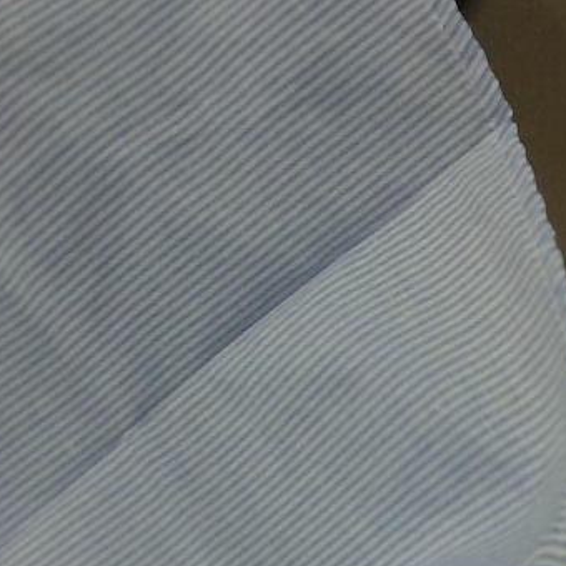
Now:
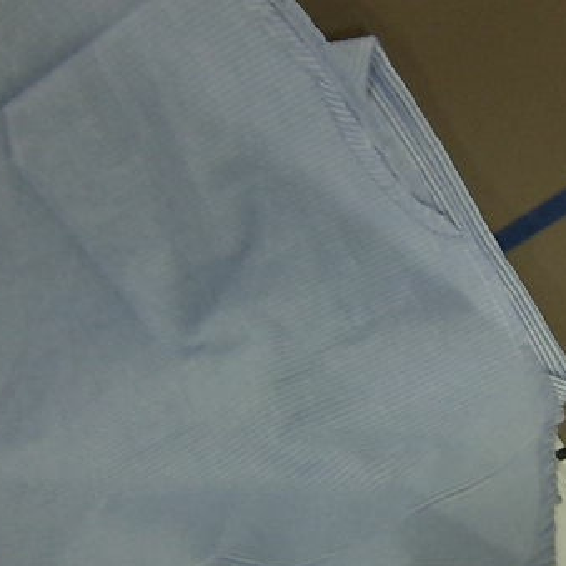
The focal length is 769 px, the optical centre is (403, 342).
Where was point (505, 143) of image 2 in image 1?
hidden
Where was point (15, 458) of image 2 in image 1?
out of view
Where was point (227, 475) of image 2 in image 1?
out of view
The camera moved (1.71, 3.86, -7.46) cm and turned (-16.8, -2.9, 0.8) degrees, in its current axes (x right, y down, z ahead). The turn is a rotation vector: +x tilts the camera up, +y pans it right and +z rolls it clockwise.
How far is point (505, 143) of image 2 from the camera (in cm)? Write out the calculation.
Match in image 1: hidden, so can't triangulate
Depth by eye ~ 30.2 cm
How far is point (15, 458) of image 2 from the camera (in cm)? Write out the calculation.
Match in image 1: out of view, so can't triangulate
Depth by eye ~ 32.3 cm
